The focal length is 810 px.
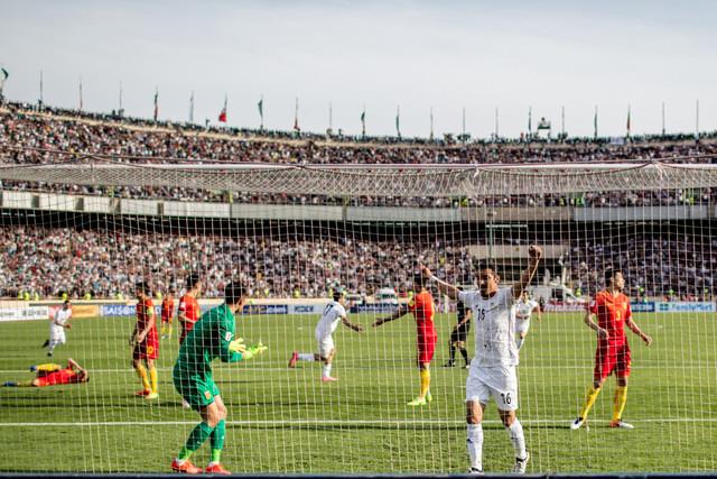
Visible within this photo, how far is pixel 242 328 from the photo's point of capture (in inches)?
1304

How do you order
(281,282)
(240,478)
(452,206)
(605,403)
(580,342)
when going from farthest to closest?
(281,282) > (580,342) > (452,206) > (605,403) > (240,478)

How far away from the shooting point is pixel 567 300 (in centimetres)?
3534

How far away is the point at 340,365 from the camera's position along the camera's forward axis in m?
21.3

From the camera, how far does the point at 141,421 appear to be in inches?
485

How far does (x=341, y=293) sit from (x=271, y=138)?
6287cm

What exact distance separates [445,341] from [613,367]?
17.1 meters

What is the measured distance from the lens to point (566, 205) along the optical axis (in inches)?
1078

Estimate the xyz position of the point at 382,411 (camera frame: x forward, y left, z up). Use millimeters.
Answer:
(13344, -397, -2824)

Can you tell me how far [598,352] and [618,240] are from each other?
96.5 ft

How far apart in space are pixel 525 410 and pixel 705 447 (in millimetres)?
3582

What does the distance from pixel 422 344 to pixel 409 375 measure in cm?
506

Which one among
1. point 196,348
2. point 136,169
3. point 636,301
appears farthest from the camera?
point 636,301

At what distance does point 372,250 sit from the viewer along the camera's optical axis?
30578 millimetres

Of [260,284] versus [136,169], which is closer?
[136,169]

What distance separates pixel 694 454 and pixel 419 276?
18.2 feet

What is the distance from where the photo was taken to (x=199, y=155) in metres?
69.2

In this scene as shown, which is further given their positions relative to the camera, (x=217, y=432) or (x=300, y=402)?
(x=300, y=402)

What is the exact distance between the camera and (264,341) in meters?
30.3

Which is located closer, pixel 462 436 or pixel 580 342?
pixel 462 436

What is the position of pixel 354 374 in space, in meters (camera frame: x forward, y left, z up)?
(19.19, 0.09, -3.18)

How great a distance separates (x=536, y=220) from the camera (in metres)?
27.8

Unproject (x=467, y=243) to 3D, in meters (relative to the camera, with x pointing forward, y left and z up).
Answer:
(34.97, -4.72, -0.19)
